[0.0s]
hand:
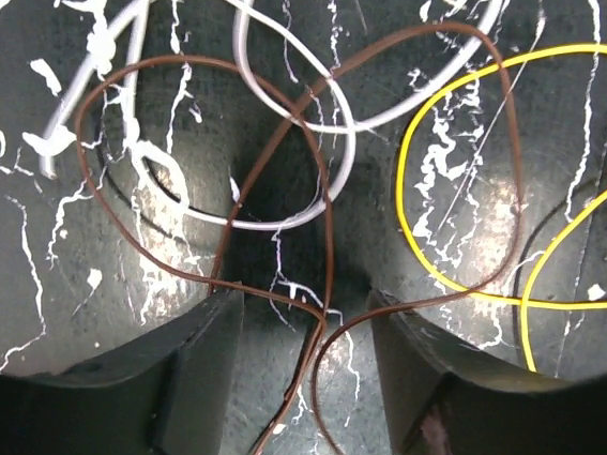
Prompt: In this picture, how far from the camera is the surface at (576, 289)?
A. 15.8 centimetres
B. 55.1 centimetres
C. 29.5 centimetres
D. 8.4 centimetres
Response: A.

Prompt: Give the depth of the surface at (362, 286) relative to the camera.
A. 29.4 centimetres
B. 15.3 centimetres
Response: B.

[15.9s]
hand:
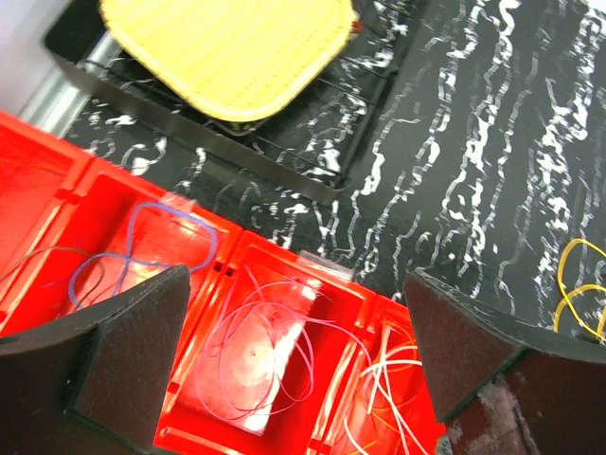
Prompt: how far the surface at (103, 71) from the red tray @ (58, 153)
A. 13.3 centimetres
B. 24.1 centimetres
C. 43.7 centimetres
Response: A.

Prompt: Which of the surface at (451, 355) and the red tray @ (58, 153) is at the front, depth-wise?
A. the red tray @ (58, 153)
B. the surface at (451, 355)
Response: B.

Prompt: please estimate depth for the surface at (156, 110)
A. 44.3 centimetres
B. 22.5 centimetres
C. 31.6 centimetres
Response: C.

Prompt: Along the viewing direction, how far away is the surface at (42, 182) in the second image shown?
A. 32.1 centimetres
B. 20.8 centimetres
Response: A.

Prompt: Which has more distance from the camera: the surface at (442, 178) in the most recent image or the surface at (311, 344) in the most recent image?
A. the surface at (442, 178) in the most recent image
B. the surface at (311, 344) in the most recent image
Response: A.

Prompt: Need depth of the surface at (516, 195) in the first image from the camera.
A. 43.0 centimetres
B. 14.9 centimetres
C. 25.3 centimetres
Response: B.

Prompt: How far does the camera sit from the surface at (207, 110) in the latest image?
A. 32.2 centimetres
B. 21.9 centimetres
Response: A.

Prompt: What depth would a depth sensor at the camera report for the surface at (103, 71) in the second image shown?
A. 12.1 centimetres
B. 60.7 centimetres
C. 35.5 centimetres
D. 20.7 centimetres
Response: C.

